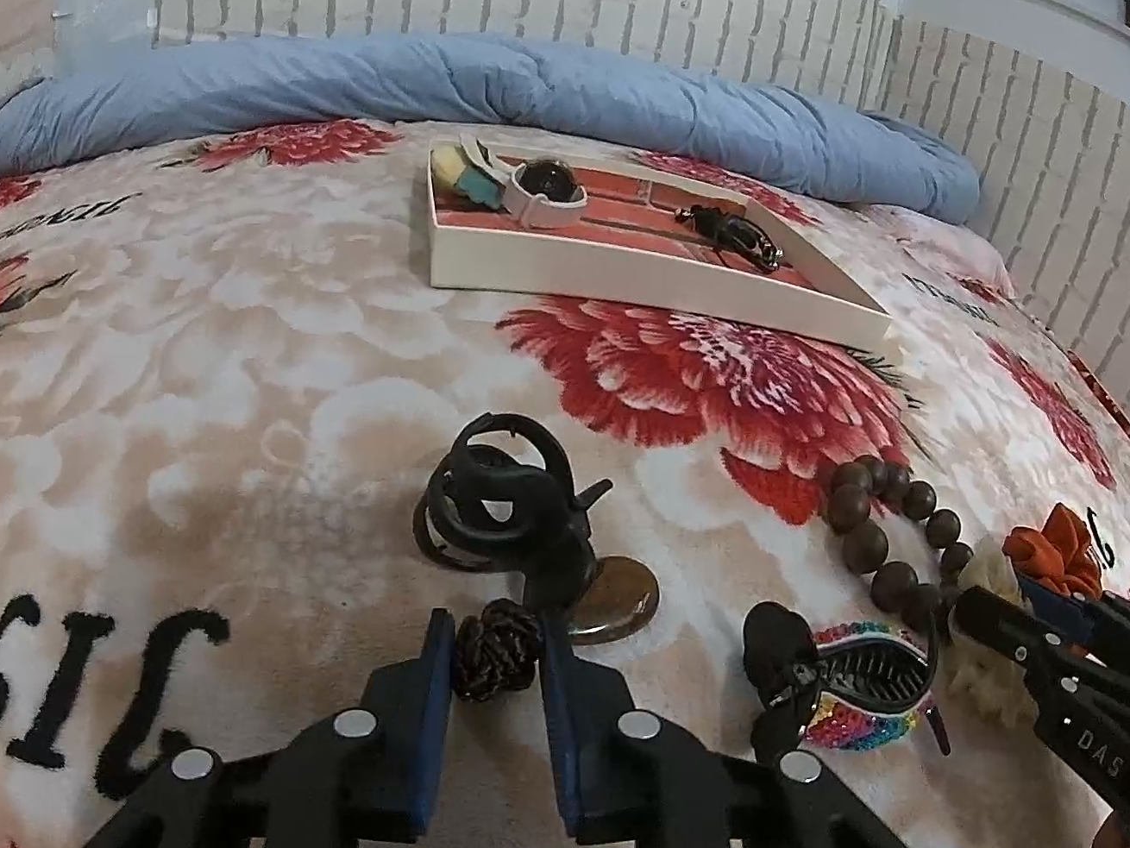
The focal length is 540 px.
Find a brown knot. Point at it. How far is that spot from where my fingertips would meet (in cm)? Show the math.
Where the fingertips would meet: at (493, 632), depth ≈ 13.1 cm
Brown knot: at (497, 648), depth ≈ 11.6 cm
Ahead = object depth − fingertip depth = 11.6 − 13.1 = -1.5 cm
Right of the fingertips ≈ 0.1 cm
Down from the fingertips ≈ 0.0 cm
Total distance = √(ahead² + right² + down²) = √((-1.5)² + 0.1² + 0.0²) = 1.5 cm
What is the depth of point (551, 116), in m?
0.64
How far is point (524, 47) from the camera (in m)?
0.63
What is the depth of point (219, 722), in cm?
10.9
